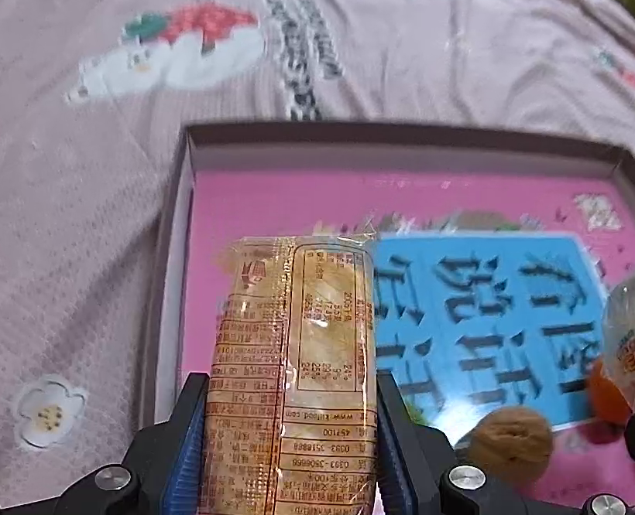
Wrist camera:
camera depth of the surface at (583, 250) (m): 0.26
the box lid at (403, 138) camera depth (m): 0.27
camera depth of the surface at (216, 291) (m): 0.22
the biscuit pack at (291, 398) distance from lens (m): 0.10
